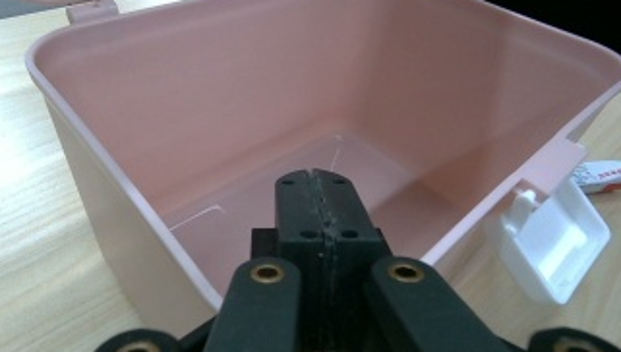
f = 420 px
From the box seen at (254, 89), how far is the surface at (39, 93)?
Options: 71.6 cm | 38.5 cm | 20.7 cm | 133.3 cm
20.7 cm

Give the depth of the box seen at (254, 89) relative to the camera.
Options: 25.4 cm | 45.6 cm
25.4 cm

Please estimate how far the surface at (10, 285) lies from the surface at (20, 86).
Options: 20.3 cm | 13.9 cm
20.3 cm

From the camera's viewpoint, is the surface at (20, 296) closer in than the surface at (33, 66)?
Options: Yes | No
No

Tell me which of the surface at (70, 28) and the surface at (10, 285) sits nearer to the lens.
Options: the surface at (10, 285) | the surface at (70, 28)
the surface at (70, 28)

Need depth of the surface at (39, 93) from the camera.
Options: 33.1 cm | 70.8 cm | 15.5 cm | 151.3 cm
33.1 cm

